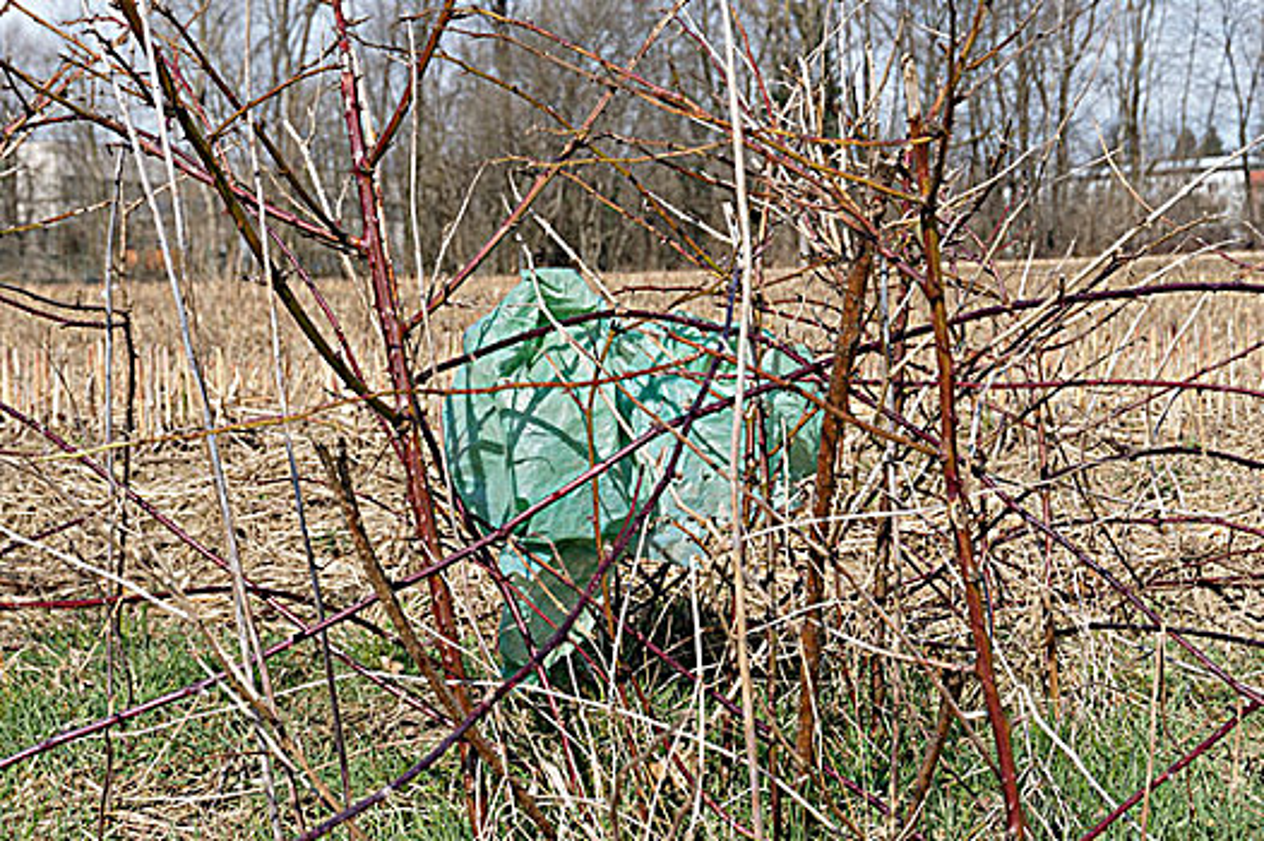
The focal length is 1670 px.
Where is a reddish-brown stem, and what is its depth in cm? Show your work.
Pixel: (825, 500)
Opposite edges: (801, 760), (863, 241)
Size in the image = √((863 − 801)² + (760 − 241)²) = 523 px
True size ≈ 44.0 cm
Depth = focal length × true size ÷ size in the image = 1670 × 44.0 ÷ 523 = 140.5 cm
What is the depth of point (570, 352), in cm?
186.6
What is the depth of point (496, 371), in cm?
187.1
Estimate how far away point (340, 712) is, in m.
2.115
